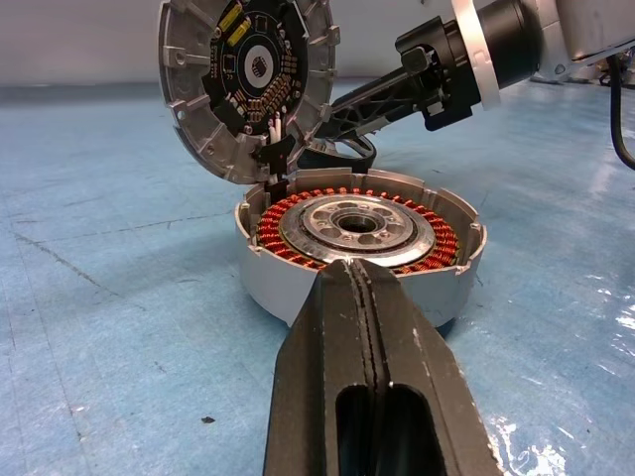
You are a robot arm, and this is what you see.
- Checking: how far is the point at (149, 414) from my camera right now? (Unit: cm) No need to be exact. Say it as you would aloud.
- eleven centimetres
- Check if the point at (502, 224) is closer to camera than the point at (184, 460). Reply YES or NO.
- NO
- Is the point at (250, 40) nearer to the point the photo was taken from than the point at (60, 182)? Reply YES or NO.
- YES
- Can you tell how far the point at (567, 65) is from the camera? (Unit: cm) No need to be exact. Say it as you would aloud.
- twenty-one centimetres
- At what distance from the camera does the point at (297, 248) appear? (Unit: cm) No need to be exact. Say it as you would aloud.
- fourteen centimetres
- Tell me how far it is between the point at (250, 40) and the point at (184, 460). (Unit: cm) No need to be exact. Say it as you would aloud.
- fourteen centimetres
